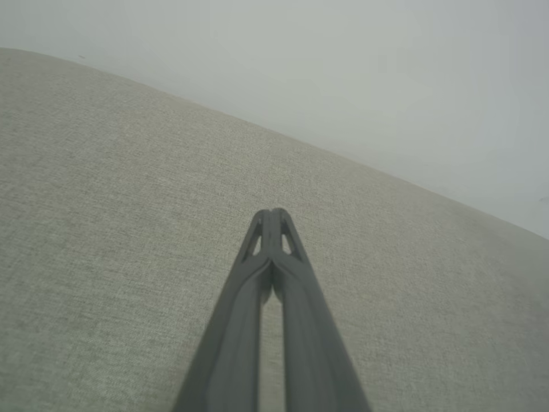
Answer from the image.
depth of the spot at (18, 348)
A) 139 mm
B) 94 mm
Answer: A) 139 mm
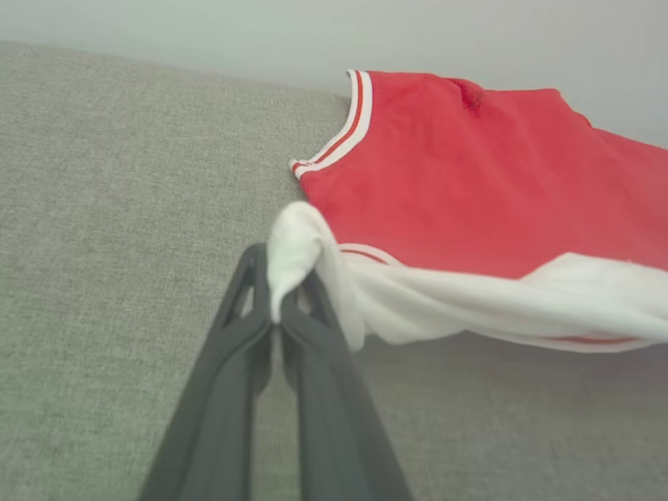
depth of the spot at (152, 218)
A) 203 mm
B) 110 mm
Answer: A) 203 mm
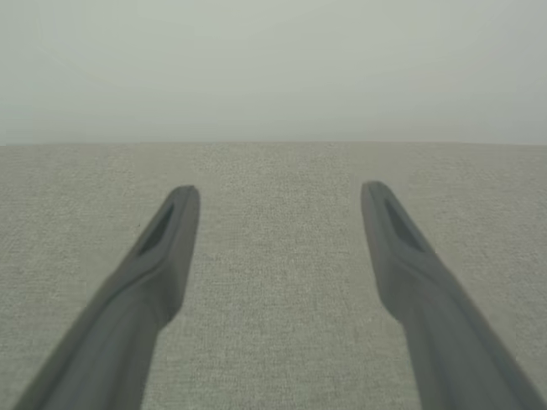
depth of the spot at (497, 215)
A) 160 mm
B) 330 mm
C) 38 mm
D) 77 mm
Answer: B) 330 mm
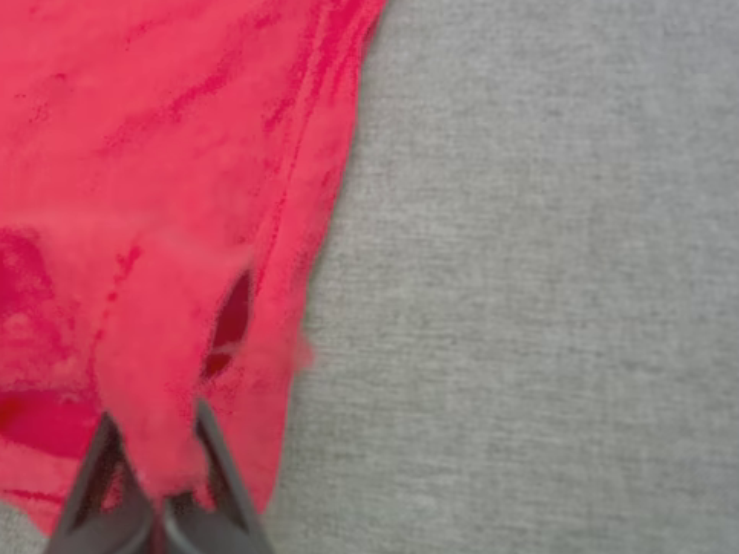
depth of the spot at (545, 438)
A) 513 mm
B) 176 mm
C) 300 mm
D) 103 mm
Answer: B) 176 mm
